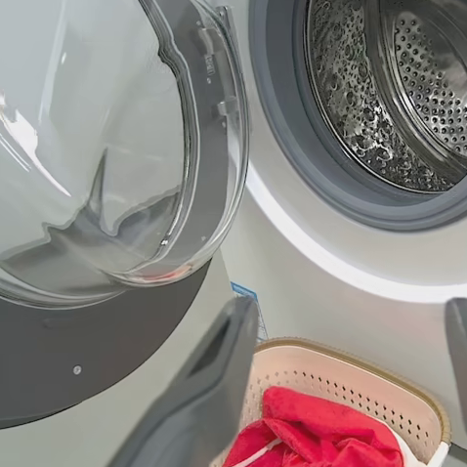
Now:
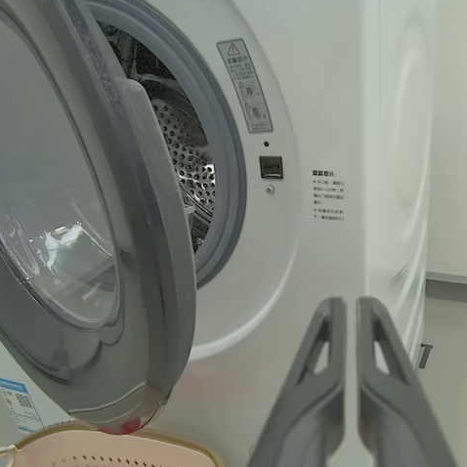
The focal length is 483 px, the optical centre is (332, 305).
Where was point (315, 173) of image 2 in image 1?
out of view
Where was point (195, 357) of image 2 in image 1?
[430, 299]
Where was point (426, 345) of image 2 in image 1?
out of view
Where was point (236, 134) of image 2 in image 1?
out of view
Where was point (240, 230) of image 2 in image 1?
out of view
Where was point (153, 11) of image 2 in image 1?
out of view
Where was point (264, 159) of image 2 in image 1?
out of view
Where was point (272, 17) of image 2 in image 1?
out of view
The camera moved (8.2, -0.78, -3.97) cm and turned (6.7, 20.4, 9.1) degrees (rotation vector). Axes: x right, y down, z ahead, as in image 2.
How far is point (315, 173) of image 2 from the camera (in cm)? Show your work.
Same point in image 1: out of view, so can't triangulate
Depth by eye ~ 40.4 cm
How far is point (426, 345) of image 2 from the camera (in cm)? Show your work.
Same point in image 1: out of view, so can't triangulate
Depth by eye ~ 97.8 cm
